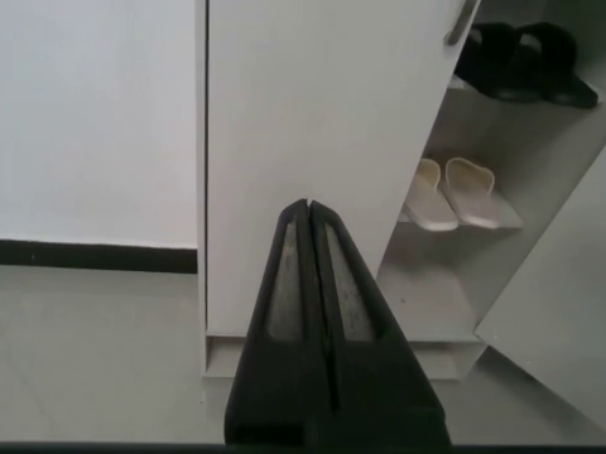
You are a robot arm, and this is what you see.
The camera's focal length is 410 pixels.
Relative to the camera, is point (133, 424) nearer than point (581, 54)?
no

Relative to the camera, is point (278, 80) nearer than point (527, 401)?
yes

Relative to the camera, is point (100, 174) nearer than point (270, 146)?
no

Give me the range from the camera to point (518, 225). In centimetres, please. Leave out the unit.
41

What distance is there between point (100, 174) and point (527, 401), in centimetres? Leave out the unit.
60

